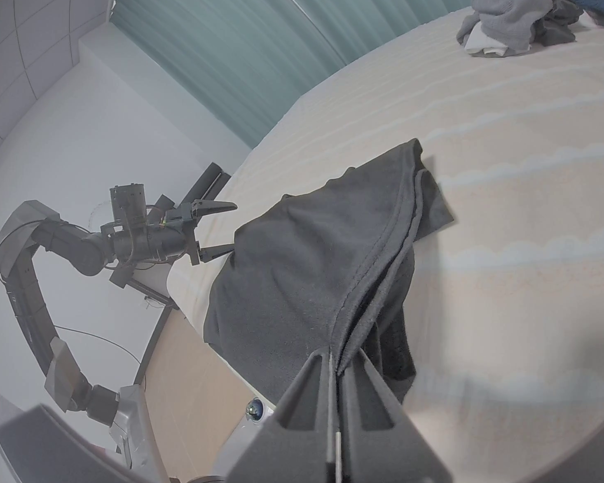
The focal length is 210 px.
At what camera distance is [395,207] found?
6.07 inches

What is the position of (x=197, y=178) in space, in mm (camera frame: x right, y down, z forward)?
(-1245, -737, 2383)

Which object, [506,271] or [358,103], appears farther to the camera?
[358,103]

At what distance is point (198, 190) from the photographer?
2.23 meters

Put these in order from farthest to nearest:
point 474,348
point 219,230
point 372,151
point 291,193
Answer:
point 219,230 → point 291,193 → point 372,151 → point 474,348

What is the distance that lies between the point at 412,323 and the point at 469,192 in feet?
0.36

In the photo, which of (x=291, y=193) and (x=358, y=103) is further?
(x=358, y=103)

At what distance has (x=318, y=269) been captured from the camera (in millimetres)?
184

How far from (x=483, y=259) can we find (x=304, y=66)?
1.92 metres

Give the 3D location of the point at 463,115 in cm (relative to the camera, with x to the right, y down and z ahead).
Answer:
(17.5, -14.2, 17.3)

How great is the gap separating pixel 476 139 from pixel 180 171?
2.74 meters

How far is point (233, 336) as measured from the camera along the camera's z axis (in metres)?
0.22

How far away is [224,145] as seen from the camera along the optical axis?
7.734 feet

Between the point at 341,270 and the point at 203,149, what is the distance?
8.447ft

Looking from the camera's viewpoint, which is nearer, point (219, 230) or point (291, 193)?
point (291, 193)

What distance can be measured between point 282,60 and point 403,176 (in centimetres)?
191.1

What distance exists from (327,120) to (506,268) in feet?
1.72

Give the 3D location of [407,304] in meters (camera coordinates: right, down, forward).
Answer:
(0.068, 0.042, 0.126)

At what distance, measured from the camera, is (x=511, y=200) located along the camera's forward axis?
0.10 meters

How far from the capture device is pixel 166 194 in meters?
2.18

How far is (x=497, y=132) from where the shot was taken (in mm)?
132

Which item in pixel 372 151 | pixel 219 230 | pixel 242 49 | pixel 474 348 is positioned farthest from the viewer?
pixel 242 49

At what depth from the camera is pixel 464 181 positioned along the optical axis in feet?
0.46
